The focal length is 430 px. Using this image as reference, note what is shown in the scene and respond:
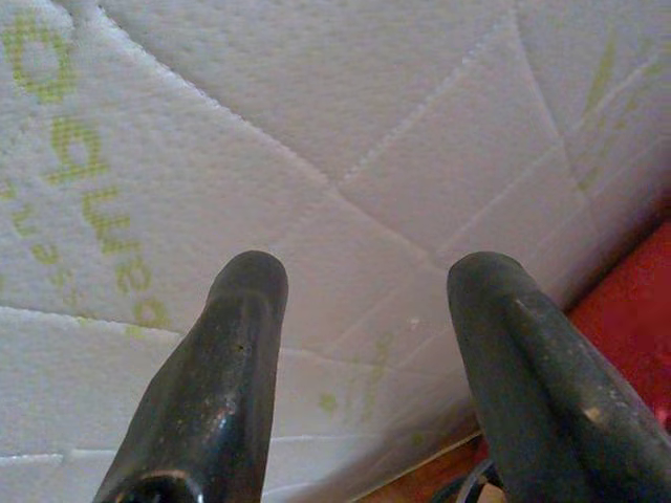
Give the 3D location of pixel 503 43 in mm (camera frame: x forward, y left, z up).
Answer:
(181, -72, 91)

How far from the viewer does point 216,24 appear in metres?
0.130

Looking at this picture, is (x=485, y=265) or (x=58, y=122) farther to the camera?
(x=58, y=122)

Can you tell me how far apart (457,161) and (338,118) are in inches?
3.12

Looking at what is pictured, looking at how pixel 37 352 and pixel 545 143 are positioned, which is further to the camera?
pixel 545 143

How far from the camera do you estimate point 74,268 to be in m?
0.169

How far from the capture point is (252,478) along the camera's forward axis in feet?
0.207

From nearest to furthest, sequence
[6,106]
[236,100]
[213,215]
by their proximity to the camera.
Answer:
[6,106] → [236,100] → [213,215]

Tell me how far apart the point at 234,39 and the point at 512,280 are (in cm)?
11.3

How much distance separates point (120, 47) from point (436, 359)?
0.373 metres

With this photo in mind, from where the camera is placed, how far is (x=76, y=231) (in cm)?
15.8

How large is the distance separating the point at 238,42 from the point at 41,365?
0.171 meters

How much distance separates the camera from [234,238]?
19.3 cm

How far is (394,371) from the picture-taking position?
15.33 inches

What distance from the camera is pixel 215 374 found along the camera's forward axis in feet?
0.200

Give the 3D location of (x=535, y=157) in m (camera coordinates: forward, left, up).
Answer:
(0.247, -0.116, 0.056)

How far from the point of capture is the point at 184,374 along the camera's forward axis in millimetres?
61

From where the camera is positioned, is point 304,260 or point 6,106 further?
point 304,260

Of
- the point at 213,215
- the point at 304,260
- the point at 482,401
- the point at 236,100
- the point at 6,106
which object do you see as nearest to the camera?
the point at 482,401

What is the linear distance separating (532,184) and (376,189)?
118 millimetres

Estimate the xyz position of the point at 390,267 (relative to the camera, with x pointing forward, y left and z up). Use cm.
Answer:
(26.2, -3.3, -0.9)

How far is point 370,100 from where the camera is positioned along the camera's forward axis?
6.81 inches

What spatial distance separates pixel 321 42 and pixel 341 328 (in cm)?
18.9
